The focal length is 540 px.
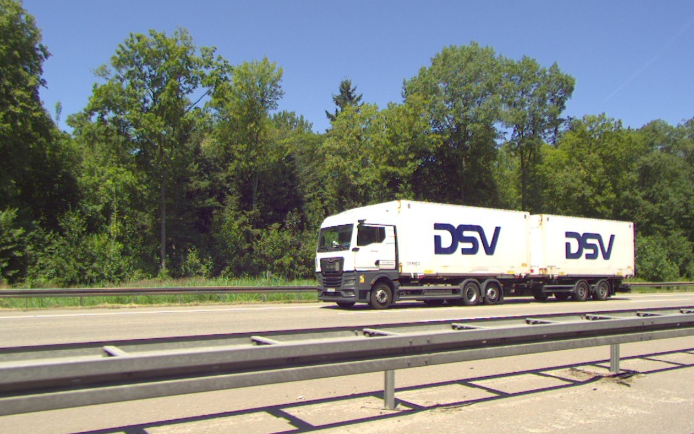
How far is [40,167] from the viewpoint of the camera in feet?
137

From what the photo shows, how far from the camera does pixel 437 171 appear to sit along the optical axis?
67830mm

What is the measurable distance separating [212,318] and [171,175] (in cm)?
3994

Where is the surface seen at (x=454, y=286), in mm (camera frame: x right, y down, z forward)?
(4319, 2755, 22723)

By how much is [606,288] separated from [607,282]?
83cm

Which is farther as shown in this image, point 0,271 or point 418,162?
point 418,162

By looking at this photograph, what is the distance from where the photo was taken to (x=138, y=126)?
35.3 m

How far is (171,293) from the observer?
23947 millimetres

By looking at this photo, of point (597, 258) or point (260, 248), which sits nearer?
point (597, 258)

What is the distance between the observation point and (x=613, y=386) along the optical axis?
258 inches

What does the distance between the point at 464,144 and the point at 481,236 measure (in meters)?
49.4

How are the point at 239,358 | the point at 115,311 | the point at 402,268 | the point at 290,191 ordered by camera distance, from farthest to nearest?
the point at 290,191, the point at 402,268, the point at 115,311, the point at 239,358

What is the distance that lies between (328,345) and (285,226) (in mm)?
49360

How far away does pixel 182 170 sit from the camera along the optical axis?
44.2 m

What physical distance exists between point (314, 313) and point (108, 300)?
927cm

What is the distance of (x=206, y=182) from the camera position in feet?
171

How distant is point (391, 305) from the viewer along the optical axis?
64.9 ft

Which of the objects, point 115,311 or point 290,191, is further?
point 290,191

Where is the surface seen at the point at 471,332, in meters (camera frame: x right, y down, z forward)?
(1.23, 1.11, 5.52)

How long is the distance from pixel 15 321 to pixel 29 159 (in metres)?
36.6

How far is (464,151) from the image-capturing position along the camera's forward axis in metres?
70.8

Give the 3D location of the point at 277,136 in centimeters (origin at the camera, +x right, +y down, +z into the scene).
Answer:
(-712, -772, 5463)

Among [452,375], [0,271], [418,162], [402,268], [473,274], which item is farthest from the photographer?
[418,162]
